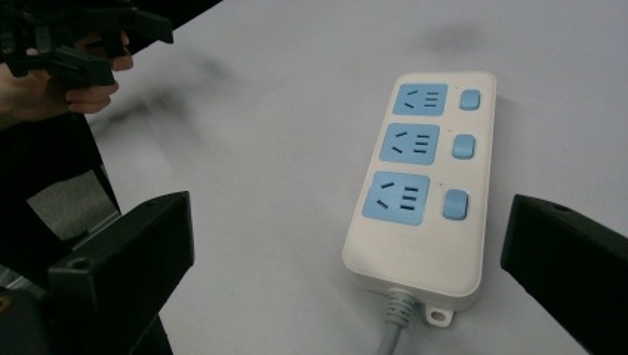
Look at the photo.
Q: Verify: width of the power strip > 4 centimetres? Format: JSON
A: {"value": true}
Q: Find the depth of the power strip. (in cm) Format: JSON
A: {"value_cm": 16.9}
